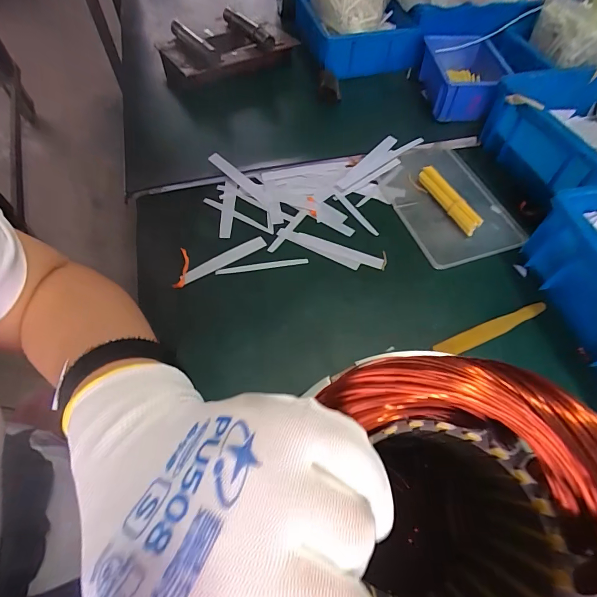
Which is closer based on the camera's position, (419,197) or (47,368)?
(47,368)

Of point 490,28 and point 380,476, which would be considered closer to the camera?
point 380,476

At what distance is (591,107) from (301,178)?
0.411 metres

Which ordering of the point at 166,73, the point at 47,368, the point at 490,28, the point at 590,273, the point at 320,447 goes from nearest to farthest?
1. the point at 320,447
2. the point at 47,368
3. the point at 590,273
4. the point at 490,28
5. the point at 166,73

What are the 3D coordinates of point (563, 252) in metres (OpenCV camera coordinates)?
(0.249, -0.043, 0.340)

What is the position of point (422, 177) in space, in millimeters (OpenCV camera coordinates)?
(150, -146, 438)

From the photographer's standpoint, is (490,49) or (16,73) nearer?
(490,49)

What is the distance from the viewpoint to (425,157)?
47.7cm

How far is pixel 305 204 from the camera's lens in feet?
1.413

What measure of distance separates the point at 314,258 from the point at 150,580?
32.4cm

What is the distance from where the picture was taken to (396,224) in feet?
1.352

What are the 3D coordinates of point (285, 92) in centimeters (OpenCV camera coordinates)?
(-2.0, -32.1, 56.7)

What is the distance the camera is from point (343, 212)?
42.7 cm

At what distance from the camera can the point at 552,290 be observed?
0.357 meters

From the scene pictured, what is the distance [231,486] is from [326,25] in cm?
70.5

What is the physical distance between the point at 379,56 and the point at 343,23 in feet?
0.270

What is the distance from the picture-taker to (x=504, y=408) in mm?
126

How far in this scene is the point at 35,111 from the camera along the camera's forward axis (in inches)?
73.03

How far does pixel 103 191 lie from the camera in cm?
183.7

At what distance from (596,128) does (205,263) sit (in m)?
0.535

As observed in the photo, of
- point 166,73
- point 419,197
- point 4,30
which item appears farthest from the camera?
point 4,30

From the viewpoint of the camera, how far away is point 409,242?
1.306 feet

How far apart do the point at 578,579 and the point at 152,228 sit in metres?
0.422
